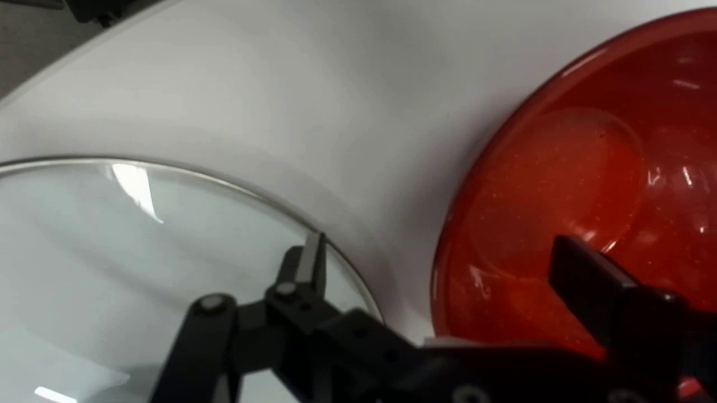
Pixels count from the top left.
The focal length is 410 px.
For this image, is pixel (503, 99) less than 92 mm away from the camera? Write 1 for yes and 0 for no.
0
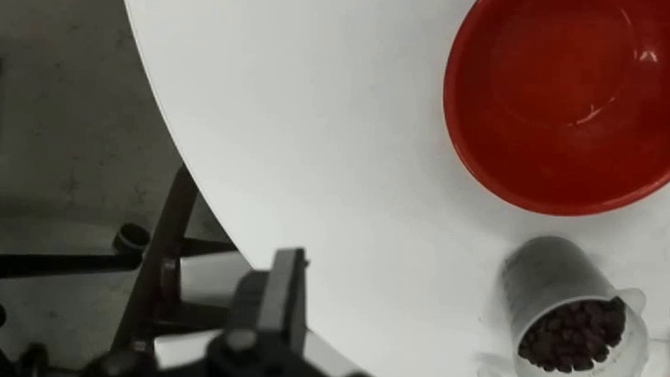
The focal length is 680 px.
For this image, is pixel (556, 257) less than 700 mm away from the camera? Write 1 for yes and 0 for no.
1
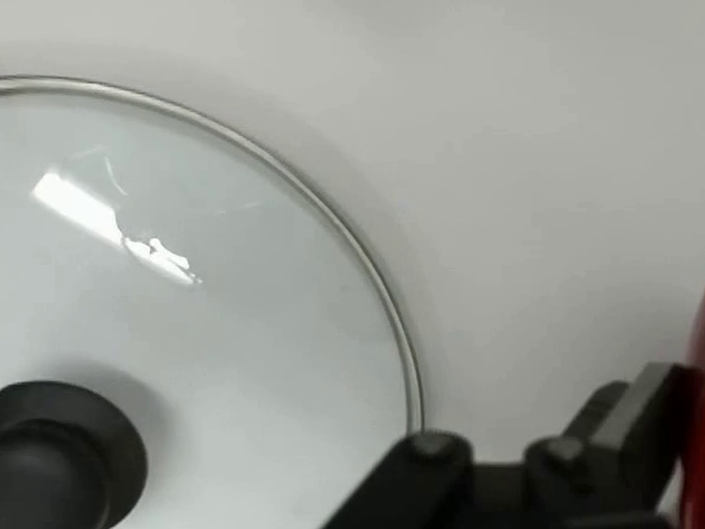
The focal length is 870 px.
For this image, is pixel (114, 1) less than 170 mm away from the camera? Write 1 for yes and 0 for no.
0
